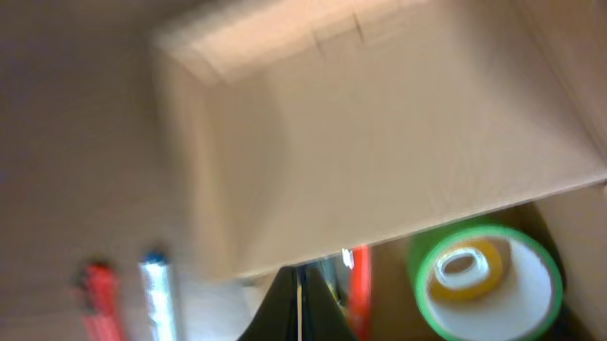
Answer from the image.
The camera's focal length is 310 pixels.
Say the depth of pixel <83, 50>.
27.7cm

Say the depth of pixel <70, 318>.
32.4cm

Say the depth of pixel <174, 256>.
29.2cm

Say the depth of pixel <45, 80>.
28.8cm

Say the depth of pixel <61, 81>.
28.5cm

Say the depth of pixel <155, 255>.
29.3cm

